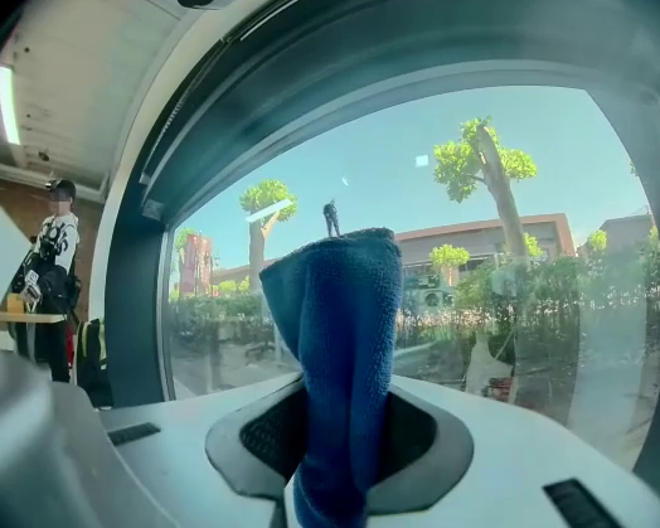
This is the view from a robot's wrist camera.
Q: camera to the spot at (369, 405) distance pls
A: 6.2 centimeters
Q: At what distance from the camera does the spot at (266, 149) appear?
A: 22.9 centimeters
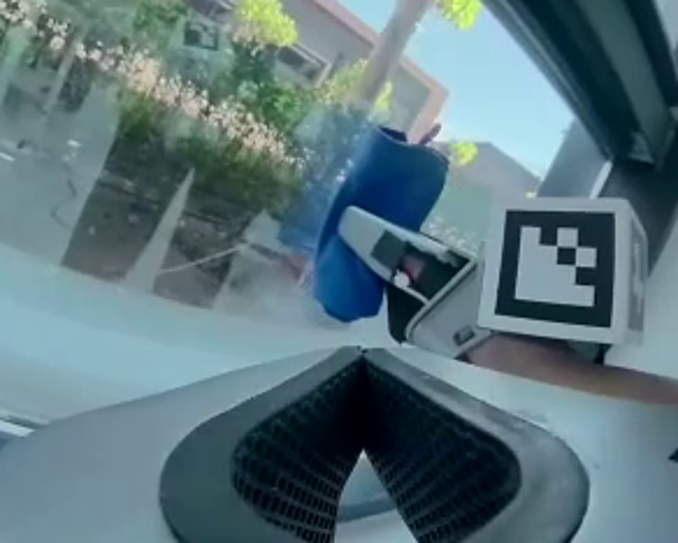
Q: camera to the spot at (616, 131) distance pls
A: 39.6 centimeters
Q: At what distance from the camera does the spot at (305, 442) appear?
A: 8.9 centimeters
